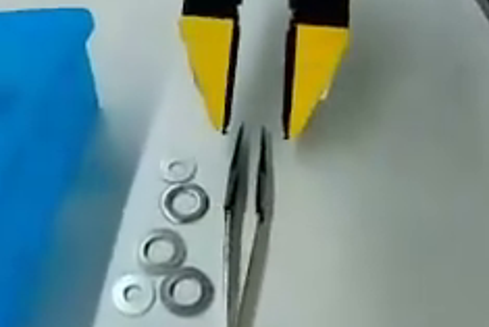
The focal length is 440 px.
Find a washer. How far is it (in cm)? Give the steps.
Pixel: (190, 278)
Edge pixels: (161, 291), (213, 291)
Span in pixels = 213 - 161 = 52 px
Real span: about 1.9 cm
Distance from the camera = focal length * real span / span in pixels = 440 * 1.9 / 52 = 16.1 cm
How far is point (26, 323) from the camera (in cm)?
14.4
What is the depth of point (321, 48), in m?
0.159
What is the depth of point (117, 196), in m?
0.179
